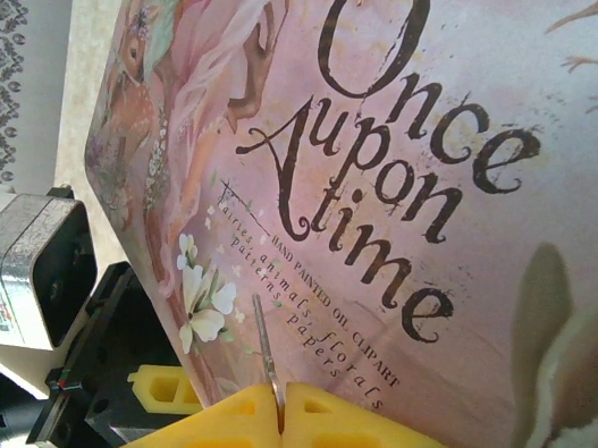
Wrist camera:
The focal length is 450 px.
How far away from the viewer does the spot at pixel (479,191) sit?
Its depth is about 7.3cm.
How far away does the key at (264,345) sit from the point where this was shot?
Close to 10.9cm.
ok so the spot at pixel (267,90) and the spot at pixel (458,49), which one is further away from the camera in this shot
The spot at pixel (267,90), I'd say.
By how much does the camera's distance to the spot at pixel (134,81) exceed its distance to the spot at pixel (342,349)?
Looks like 8.1cm.
